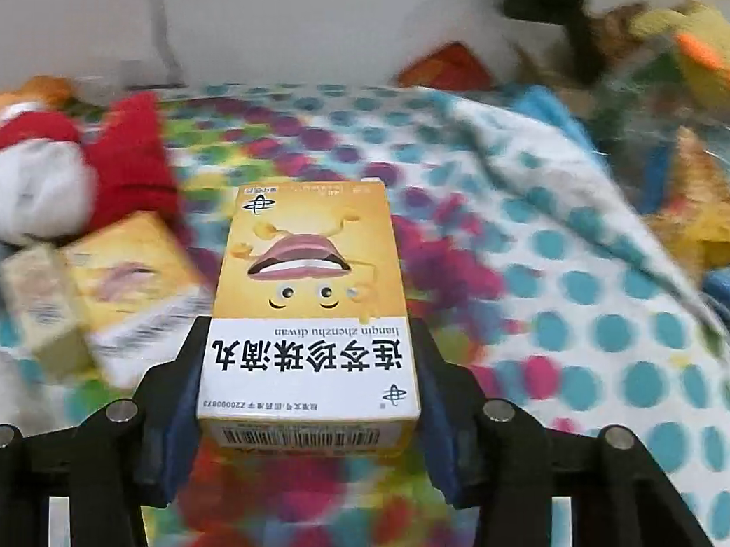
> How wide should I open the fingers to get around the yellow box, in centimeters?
4.9 cm
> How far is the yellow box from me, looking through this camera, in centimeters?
10.6 cm
